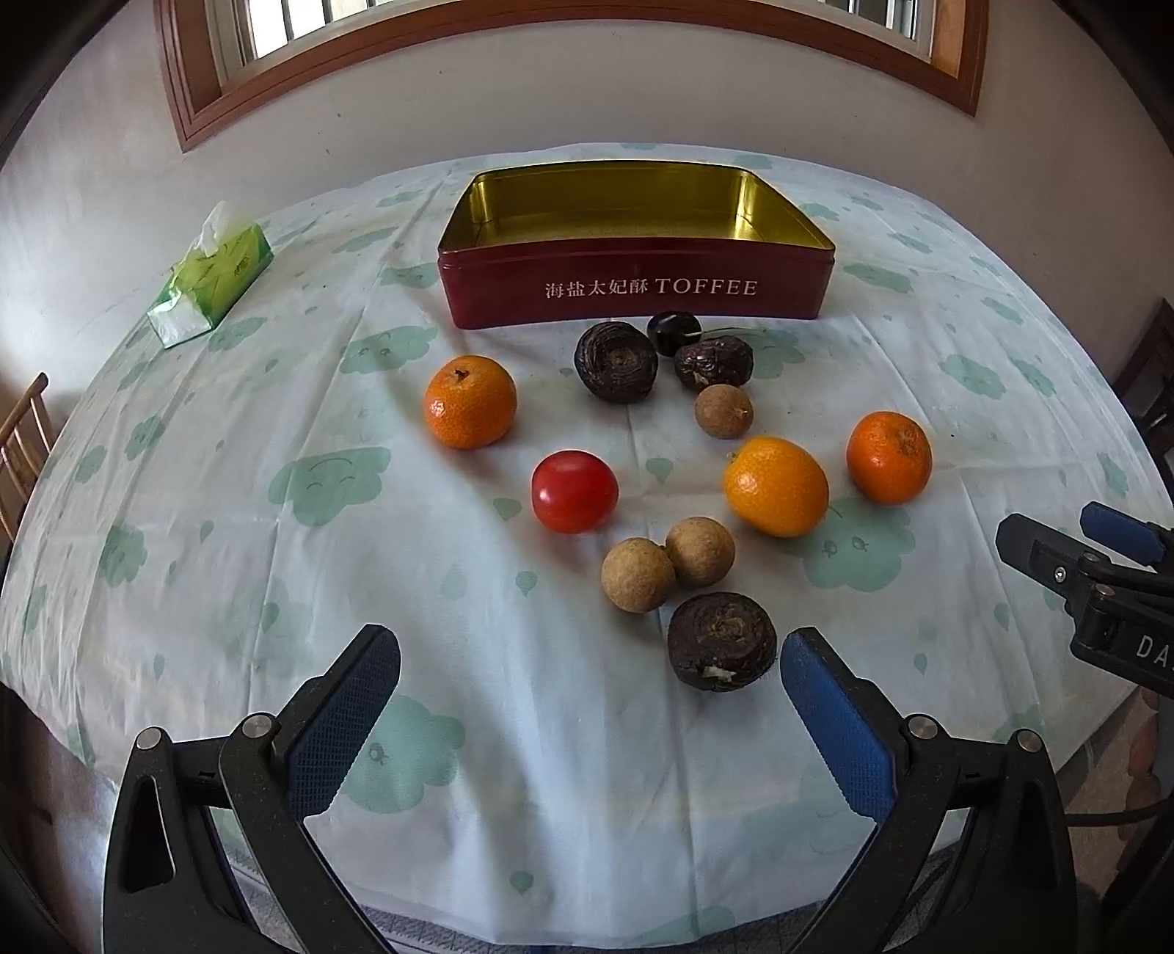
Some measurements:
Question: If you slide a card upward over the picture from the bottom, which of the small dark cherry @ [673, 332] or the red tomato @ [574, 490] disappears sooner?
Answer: The red tomato.

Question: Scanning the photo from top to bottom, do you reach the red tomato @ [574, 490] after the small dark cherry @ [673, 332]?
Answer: Yes.

